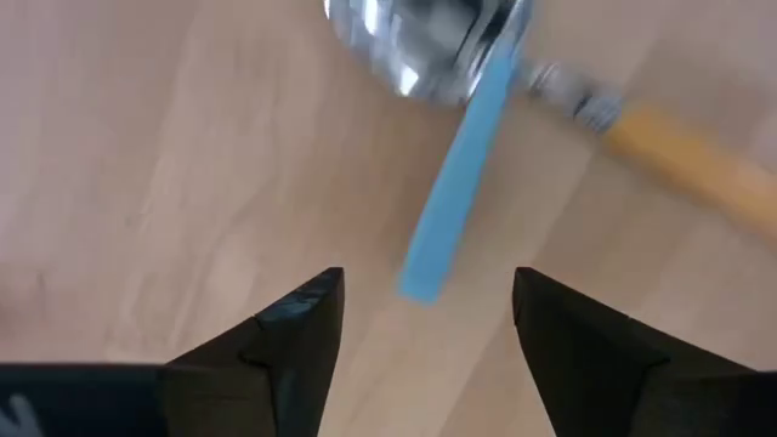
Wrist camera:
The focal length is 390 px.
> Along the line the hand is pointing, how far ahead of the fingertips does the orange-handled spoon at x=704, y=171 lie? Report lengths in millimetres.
Approximately 34 mm.
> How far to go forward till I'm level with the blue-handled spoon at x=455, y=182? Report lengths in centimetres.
Approximately 3.0 cm.
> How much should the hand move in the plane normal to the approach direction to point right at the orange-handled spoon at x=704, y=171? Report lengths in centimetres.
9.6 cm right, then 2.6 cm up.
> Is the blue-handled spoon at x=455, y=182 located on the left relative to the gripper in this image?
No.
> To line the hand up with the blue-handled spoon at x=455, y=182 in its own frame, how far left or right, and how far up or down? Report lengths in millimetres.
11 mm right, then 23 mm up.
